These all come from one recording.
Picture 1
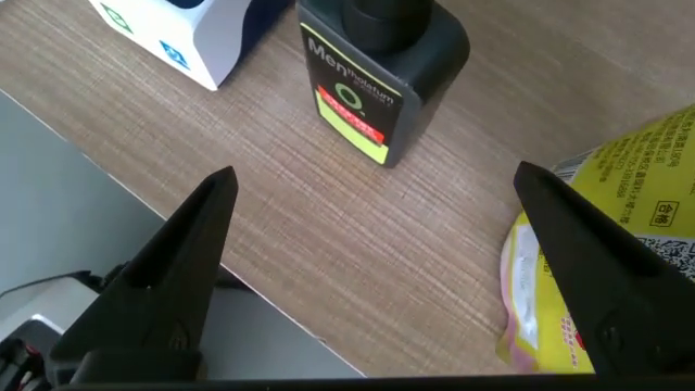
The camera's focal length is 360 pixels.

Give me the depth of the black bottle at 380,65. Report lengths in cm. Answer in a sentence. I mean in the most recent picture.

The scene depth at the black bottle at 380,65 is 12.6 centimetres.

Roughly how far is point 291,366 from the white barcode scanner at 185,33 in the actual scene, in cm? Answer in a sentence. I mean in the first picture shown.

The distance from point 291,366 to the white barcode scanner at 185,33 is 89.2 centimetres.

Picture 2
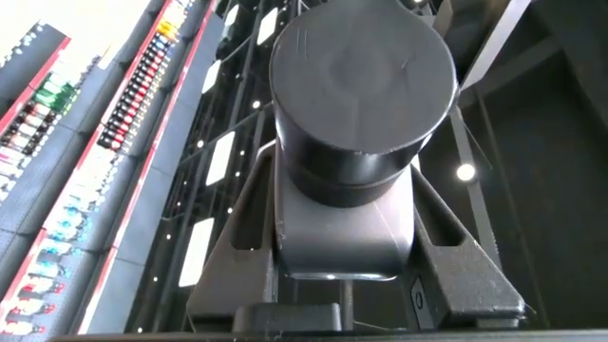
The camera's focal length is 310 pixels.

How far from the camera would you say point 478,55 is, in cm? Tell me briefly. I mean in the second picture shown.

Measured from the camera, point 478,55 is 22.4 centimetres away.

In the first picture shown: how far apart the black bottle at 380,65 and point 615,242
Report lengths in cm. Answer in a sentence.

Between the black bottle at 380,65 and point 615,242, the distance is 8.8 centimetres.

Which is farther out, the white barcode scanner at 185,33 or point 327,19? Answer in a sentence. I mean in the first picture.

From the camera's viewpoint, the farther of the white barcode scanner at 185,33 and point 327,19 is the white barcode scanner at 185,33.

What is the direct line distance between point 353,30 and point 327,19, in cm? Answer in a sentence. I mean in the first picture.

The vector from point 353,30 to point 327,19 has a length of 1.4 centimetres.

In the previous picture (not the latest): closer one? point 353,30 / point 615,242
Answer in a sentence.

Comparing point 353,30 and point 615,242, the smaller distance from the camera belongs to point 615,242.

